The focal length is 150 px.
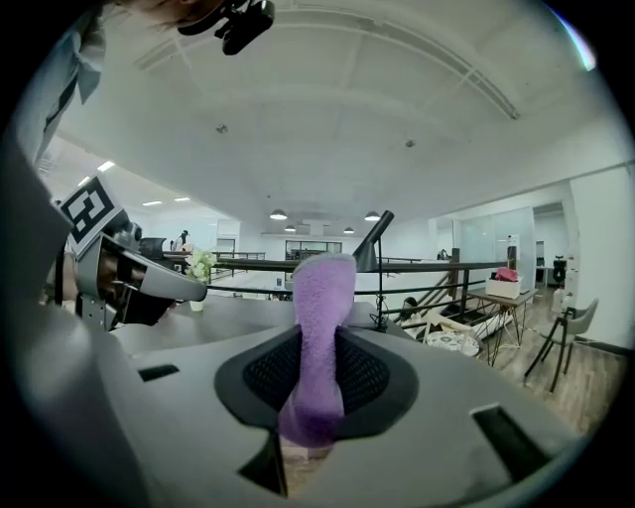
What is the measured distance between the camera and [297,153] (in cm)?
310.5

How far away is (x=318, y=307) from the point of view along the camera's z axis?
97 millimetres

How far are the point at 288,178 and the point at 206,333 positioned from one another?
4.386 meters

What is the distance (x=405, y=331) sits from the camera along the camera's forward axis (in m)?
0.563

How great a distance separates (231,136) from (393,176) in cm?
416.3

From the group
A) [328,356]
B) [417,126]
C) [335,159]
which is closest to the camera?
[328,356]

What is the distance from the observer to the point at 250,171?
141.27 inches

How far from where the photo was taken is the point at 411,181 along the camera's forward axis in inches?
145.42

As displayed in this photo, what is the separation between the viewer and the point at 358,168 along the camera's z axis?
3.614 meters

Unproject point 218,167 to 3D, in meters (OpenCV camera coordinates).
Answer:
(-2.390, -1.974, 2.862)

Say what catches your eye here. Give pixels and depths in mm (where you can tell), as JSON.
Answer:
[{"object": "lamp", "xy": [376, 243]}, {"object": "cloth", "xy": [319, 328], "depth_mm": 91}]

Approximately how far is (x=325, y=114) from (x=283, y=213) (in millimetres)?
2836

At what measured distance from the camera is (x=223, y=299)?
869 mm

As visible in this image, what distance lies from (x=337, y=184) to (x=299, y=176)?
122.7cm

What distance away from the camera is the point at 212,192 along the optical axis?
3090 mm

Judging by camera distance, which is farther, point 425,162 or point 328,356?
point 425,162

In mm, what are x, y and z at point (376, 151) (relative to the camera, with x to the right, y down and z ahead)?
(1312, -2287, 2943)

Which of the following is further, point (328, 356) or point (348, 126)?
point (348, 126)
